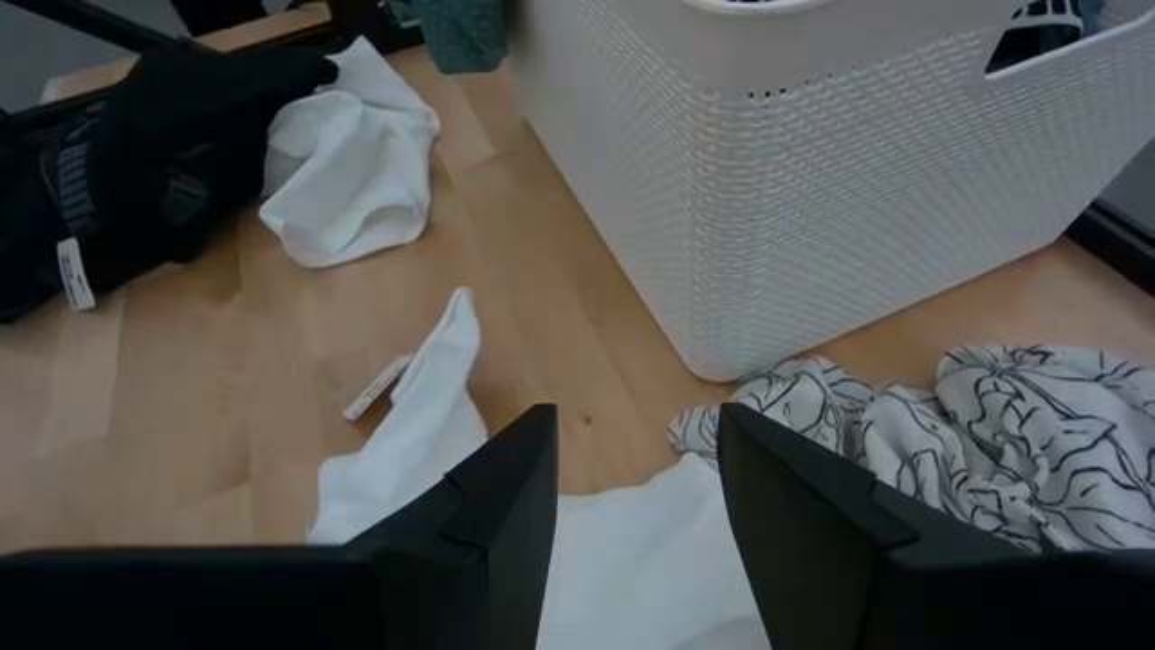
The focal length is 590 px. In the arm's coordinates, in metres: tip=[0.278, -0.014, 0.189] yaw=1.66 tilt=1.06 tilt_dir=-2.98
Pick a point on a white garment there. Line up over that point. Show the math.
White garment there: pixel (646, 589)
Going straight down, the gripper lands at: (663, 634)
Offset right in the picture ≈ -0.005 m
Offset up in the picture ≈ 0.019 m
Picture right, in the arm's axes = (cos(yaw), sin(yaw)) = (cos(1.66), sin(1.66)) = (-0.089, 0.996)
Picture up, in the arm's axes = (-sin(yaw), cos(yaw)) = (-0.996, -0.089)
Move = offset right × picture right + offset up × picture up = -0.005 × (-0.089, 0.996) + 0.019 × (-0.996, -0.089) = (-0.018, -0.007) m
Target = tip + move = (0.278, -0.014) + (-0.018, -0.007) = (0.260, -0.021) m
Distance to move = √((-0.018)² + (-0.007)²) = 0.019 m
Lined up before the move (within 0.02 m)? 0.019 < 0.02, so yes
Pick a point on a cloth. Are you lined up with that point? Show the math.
Cloth: pixel (351, 136)
Going straight down, the gripper lands at: (663, 634)
Offset right in the picture ≈ -0.212 m
Offset up in the picture ≈ 0.349 m
Picture right, in the arm's axes = (cos(yaw), sin(yaw)) = (cos(1.66), sin(1.66)) = (-0.089, 0.996)
Picture up, in the arm's axes = (-sin(yaw), cos(yaw)) = (-0.996, -0.089)
Move = offset right × picture right + offset up × picture up = -0.212 × (-0.089, 0.996) + 0.349 × (-0.996, -0.089) = (-0.329, -0.242) m
Target = tip + move = (0.278, -0.014) + (-0.329, -0.242) = (-0.051, -0.256) m
Distance to move = √((-0.329)² + (-0.242)²) = 0.408 m
Lined up (within 0.02 m)? 0.408 ≥ 0.02, so no
